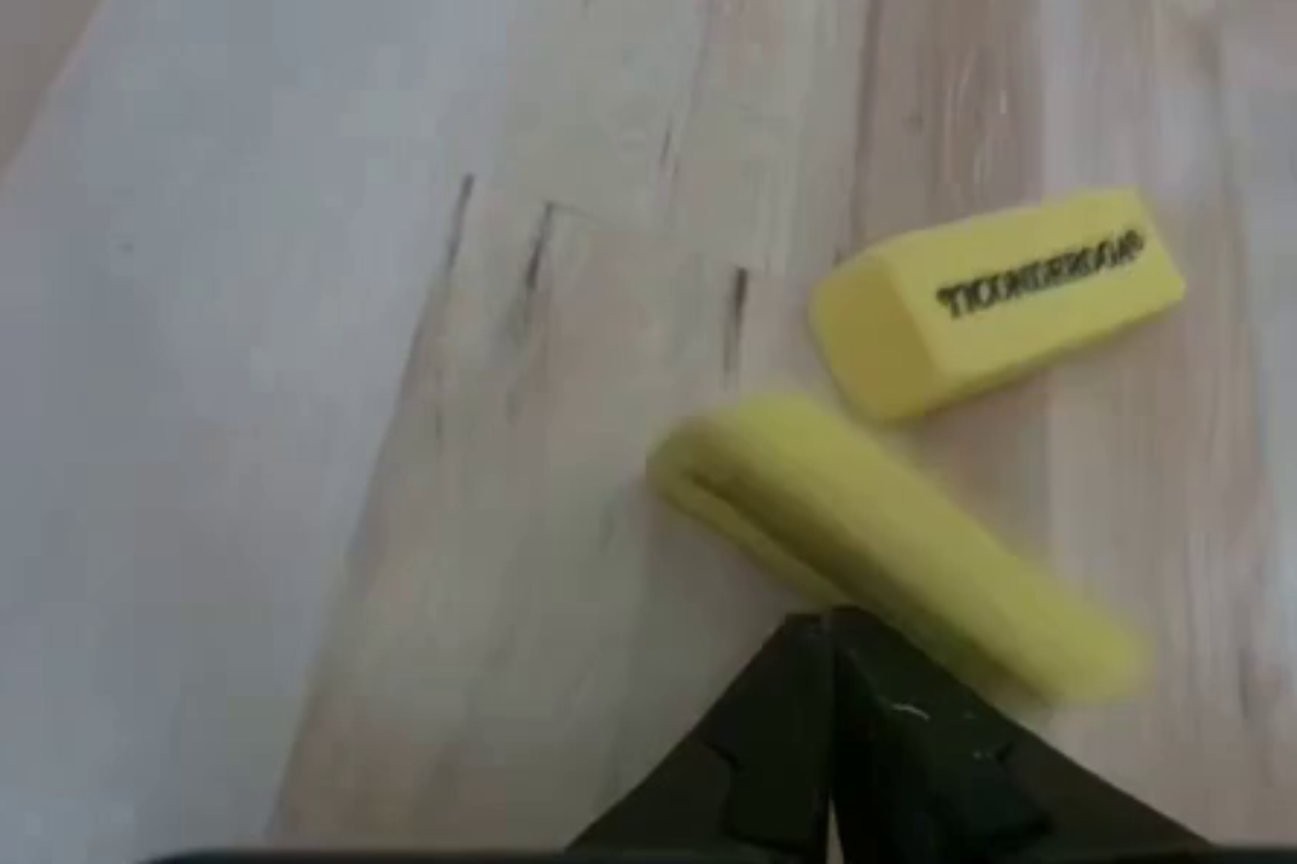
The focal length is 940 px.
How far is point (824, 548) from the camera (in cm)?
11.0
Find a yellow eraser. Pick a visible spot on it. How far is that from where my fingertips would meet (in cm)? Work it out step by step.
Where the fingertips would meet: at (832, 647), depth ≈ 11.0 cm
Yellow eraser: at (981, 295), depth ≈ 12.9 cm
Forward = object depth - fingertip depth = 12.9 - 11.0 = 1.9 cm
Right of the fingertips ≈ 2.2 cm
Down from the fingertips ≈ -4.5 cm
Distance = sqrt(forward^2 + right^2 + down^2) = sqrt(1.9^2 + 2.2^2 + (-4.5)^2) = 5.4 cm
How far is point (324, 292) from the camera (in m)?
0.108
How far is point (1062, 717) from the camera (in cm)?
12.5
